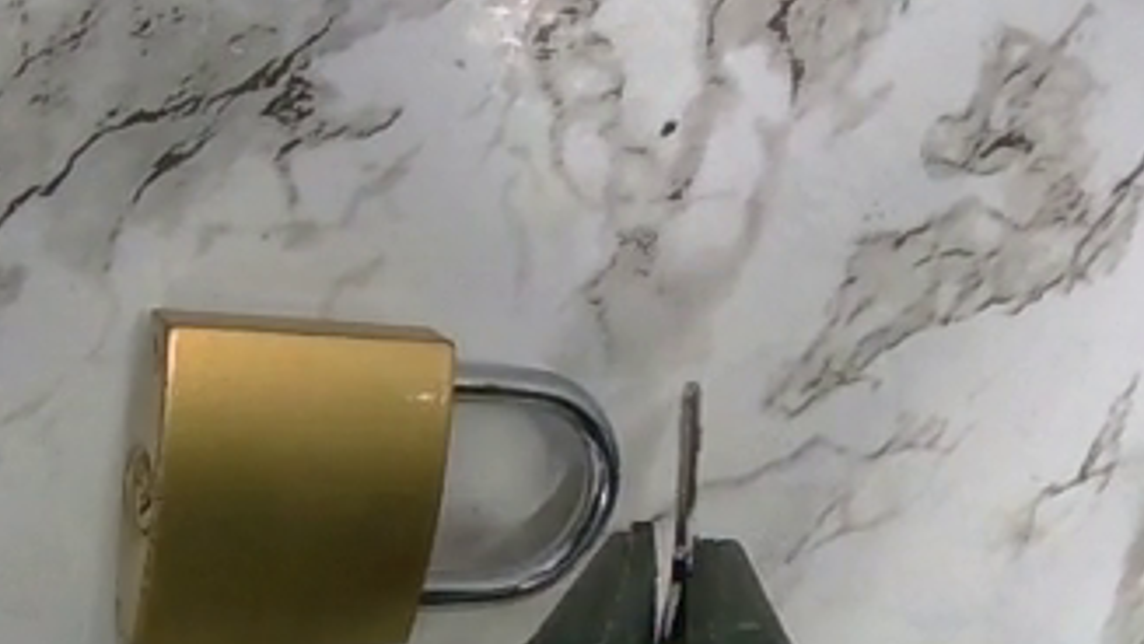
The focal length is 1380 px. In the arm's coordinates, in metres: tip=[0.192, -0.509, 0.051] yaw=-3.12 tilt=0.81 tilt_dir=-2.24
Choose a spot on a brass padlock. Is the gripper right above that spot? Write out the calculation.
Brass padlock: pixel (285, 460)
Spot straight below the gripper: (544, 487)
Offset right in the picture ~ -0.036 m
Offset up in the picture ~ 0.015 m
Picture right, in the arm's axes = (cos(yaw), sin(yaw)) = (cos(-3.12), sin(-3.12)) = (-1.000, -0.022)
Picture up, in the arm's axes = (-sin(yaw), cos(yaw)) = (0.022, -1.000)
Move = offset right * picture right + offset up * picture up = -0.036 * (-1.000, -0.022) + 0.015 * (0.022, -1.000) = (0.036, -0.014) m
Target = tip + move = (0.192, -0.509) + (0.036, -0.014) = (0.228, -0.523) m
Length of the move = sqrt(0.036**2 + (-0.014)**2) = 0.039 m
Lined up (within 0.02 m)? 0.039 >= 0.02, so no
